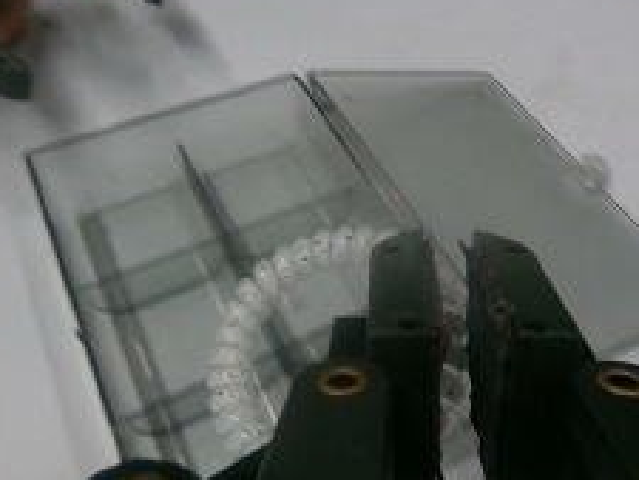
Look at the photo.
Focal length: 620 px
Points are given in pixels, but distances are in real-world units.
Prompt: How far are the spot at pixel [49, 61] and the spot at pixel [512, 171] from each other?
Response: 10.6 inches.

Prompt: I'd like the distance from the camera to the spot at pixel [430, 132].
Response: 13.3 inches.

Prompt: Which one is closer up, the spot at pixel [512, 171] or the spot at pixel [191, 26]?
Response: The spot at pixel [512, 171].

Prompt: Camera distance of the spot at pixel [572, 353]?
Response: 2.9 inches.

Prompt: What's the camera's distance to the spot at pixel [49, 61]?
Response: 14.7 inches.

